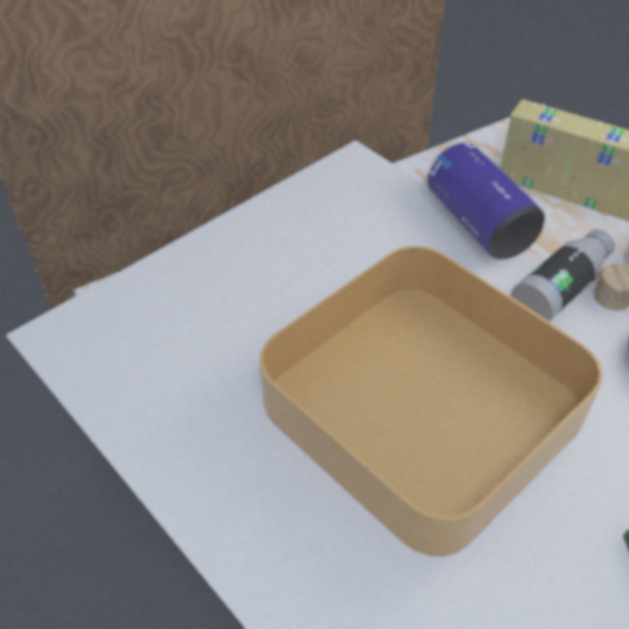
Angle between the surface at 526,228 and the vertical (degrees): 0
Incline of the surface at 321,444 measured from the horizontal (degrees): 90
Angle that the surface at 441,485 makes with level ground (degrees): 0
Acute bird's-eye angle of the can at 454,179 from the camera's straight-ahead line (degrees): 25
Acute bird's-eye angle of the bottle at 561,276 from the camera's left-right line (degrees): 45
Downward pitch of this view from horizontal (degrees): 48
